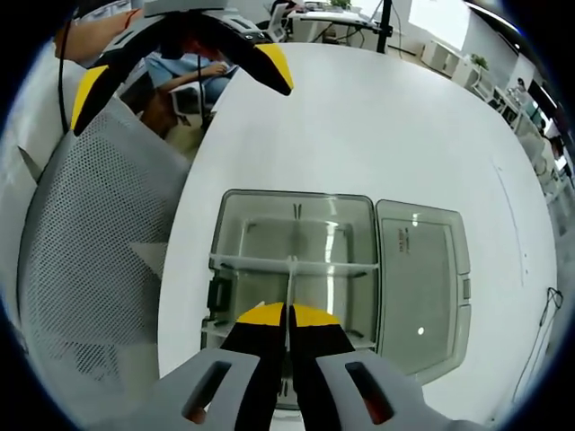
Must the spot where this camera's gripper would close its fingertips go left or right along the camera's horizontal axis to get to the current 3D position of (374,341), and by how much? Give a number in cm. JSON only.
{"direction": "right", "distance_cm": 5.3}

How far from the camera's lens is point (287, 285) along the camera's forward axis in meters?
0.158

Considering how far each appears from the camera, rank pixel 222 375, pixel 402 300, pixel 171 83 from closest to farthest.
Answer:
pixel 222 375 → pixel 402 300 → pixel 171 83

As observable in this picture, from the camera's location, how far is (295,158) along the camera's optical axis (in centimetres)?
20.9

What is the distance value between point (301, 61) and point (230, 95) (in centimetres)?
21.1

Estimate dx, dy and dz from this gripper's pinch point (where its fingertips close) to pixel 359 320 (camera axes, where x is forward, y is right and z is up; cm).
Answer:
(0.0, 5.2, -1.7)

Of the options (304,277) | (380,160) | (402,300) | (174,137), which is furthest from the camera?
(174,137)

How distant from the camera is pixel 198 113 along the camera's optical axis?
88.5 cm

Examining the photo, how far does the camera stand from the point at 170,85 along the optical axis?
0.688m

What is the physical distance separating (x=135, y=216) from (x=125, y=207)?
0.054ft

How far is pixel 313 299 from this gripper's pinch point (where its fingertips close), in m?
0.030

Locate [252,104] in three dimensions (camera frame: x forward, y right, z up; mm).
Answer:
(260, -56, 183)

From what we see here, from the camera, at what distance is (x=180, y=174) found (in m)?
0.208

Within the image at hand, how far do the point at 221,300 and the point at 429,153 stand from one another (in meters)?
0.311

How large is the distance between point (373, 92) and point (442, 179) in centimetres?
20.5

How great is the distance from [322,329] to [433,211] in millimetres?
152

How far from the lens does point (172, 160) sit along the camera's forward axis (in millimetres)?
197

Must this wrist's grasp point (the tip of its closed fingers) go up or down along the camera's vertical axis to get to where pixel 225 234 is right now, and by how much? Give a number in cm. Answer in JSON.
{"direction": "up", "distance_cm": 5.0}

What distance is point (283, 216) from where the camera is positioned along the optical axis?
17.3 cm

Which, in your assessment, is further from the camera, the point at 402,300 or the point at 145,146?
the point at 145,146

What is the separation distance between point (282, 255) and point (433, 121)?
1.186 ft

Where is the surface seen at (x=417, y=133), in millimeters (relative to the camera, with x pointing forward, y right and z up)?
(227, 204, 137)

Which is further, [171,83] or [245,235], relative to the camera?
[171,83]

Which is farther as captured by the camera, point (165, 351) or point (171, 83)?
point (171, 83)

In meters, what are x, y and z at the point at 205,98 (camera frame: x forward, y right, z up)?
(0.759, -0.423, 0.620)

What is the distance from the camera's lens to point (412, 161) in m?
0.204

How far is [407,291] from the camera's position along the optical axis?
0.403ft
